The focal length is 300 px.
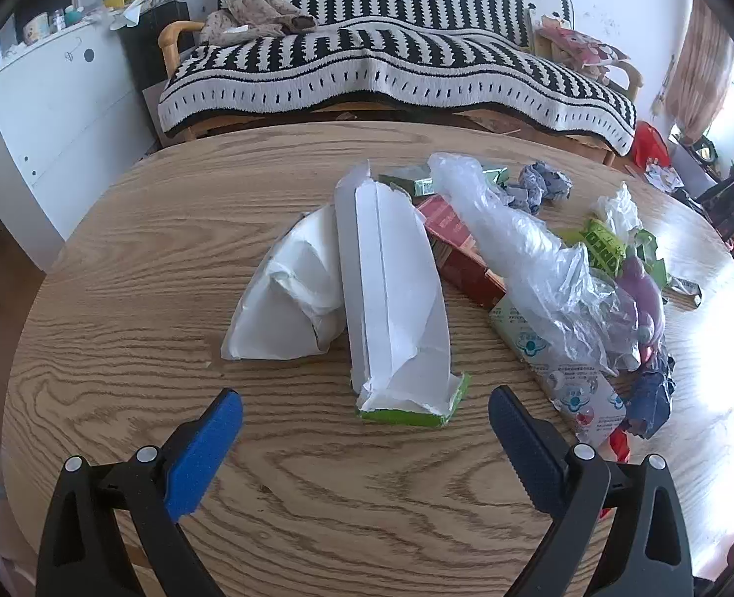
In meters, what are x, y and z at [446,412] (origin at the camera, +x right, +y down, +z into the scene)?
(0.034, 0.048, 0.120)

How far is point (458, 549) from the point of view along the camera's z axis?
4.34 inches

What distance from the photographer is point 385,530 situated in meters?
0.12

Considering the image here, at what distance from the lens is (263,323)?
134 mm

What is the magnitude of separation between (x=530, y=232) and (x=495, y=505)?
13.8cm

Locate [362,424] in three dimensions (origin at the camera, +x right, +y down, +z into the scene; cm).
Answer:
(-0.2, 6.6, 14.9)

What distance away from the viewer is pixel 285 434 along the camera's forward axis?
0.14 meters

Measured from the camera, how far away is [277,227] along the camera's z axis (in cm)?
22.7

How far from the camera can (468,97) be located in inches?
27.50

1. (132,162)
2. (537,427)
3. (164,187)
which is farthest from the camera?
(132,162)

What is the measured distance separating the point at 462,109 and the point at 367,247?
85.0 centimetres

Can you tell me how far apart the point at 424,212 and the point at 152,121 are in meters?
1.61

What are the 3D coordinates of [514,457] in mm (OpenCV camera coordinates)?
(49, 52, 81)

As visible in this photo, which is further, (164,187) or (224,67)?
(224,67)

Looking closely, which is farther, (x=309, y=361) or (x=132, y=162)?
(x=132, y=162)

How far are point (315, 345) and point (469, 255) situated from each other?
0.11 m

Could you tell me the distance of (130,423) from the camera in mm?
138

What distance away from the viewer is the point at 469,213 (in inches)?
4.92

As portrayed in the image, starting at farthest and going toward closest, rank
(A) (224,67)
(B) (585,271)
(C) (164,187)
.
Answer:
(A) (224,67) → (C) (164,187) → (B) (585,271)

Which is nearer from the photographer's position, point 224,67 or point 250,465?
point 250,465

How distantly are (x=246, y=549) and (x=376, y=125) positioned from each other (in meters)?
0.41

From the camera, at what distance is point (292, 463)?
136 mm

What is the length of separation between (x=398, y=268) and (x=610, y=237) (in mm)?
172
